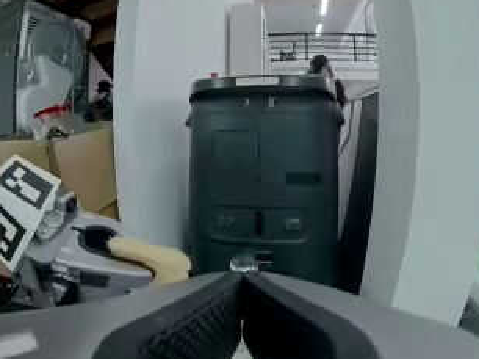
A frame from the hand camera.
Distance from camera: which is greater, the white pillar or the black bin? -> the black bin
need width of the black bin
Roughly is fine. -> roughly 52cm
